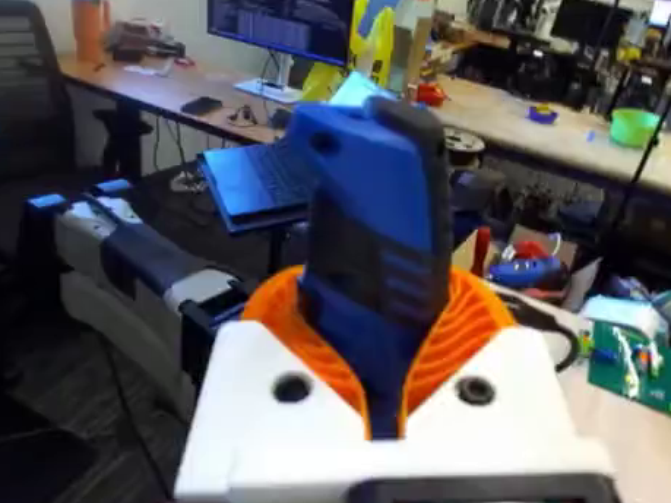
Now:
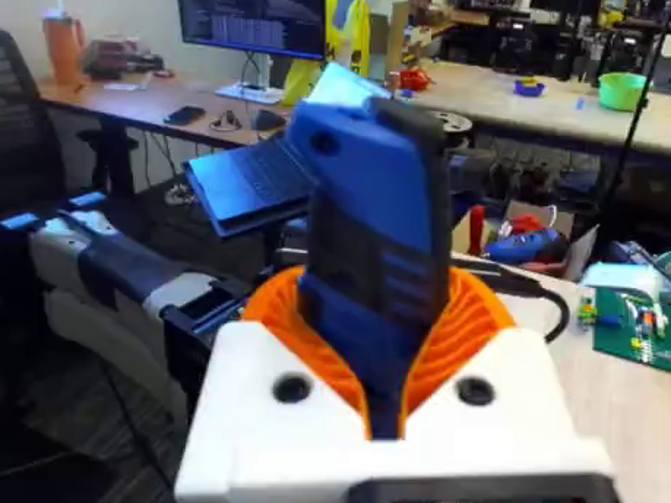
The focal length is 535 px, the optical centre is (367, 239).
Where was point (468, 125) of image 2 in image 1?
[480, 145]
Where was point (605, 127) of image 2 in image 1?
[614, 162]
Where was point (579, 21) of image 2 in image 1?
[598, 54]
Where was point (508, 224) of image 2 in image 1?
[511, 248]
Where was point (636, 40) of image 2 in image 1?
[652, 79]
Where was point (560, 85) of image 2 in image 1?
[573, 115]
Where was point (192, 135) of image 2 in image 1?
[208, 126]
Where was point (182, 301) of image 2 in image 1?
[200, 298]
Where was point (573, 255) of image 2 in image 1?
[574, 285]
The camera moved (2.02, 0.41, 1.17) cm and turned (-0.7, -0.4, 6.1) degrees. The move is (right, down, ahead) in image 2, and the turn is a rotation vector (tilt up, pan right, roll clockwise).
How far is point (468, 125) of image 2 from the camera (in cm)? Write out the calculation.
Same point in image 1: (480, 145)
Lens distortion: small
Corrected for the turn = (480, 145) rotated by (0.7, 0.4, -6.1) degrees = (473, 126)
Parallax in x = 473 - 468 = 5 px, too small to triangulate
Depth: about 170.9 cm
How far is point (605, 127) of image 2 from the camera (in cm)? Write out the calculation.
Same point in image 1: (614, 162)
Lens distortion: small
Corrected for the turn = (614, 162) rotated by (0.7, 0.4, -6.1) degrees = (609, 129)
Parallax in x = 609 - 605 = 4 px, too small to triangulate
Depth: about 209.1 cm
